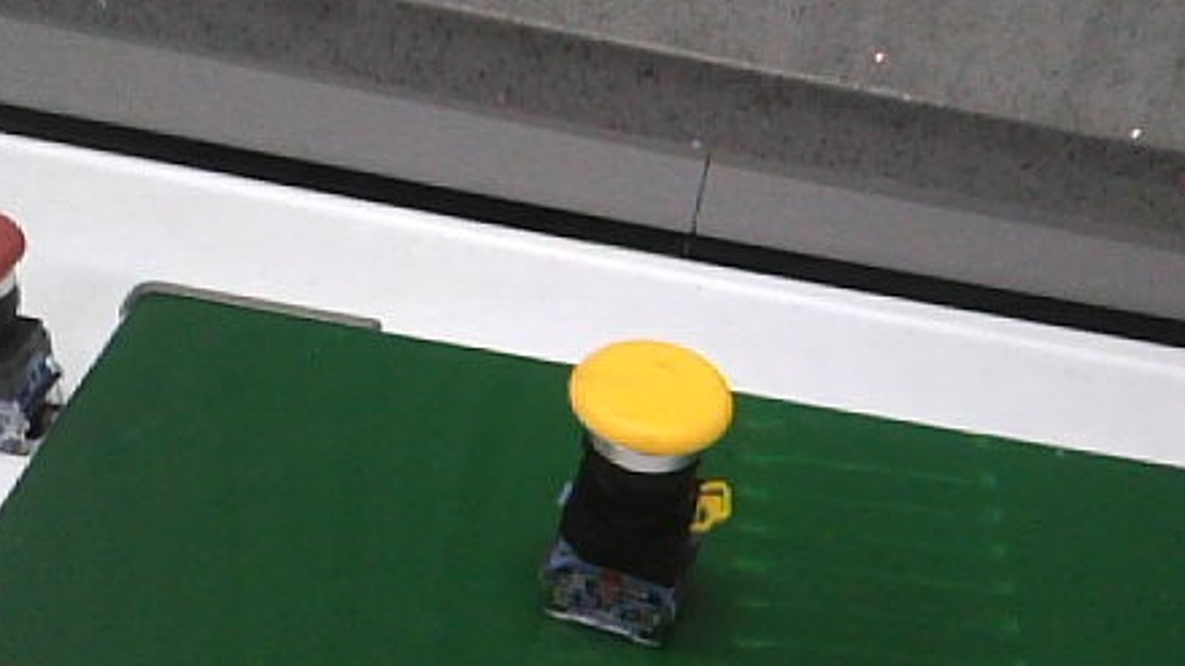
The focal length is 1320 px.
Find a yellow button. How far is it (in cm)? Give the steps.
Pixel: (657, 400)
Edge pixels: (570, 397), (730, 397)
Apparent size = 730 - 570 = 160 px
Physical size: about 3.7 cm
Distance = focal length * physical size / apparent size = 1320 * 3.7 / 160 = 30.5 cm
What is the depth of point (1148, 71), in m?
0.56
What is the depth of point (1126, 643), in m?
0.37
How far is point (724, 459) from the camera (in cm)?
40.4
